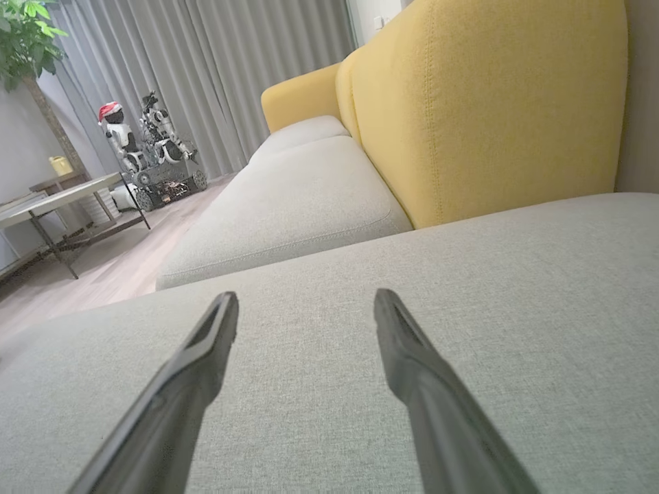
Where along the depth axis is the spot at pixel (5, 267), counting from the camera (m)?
The depth is 2.00 m.

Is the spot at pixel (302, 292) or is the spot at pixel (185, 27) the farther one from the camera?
The spot at pixel (185, 27) is the farther one.

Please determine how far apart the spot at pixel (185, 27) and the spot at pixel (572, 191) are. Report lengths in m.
Roughly 3.85 m.

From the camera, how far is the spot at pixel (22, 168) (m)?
I'd estimate 2.69 m.

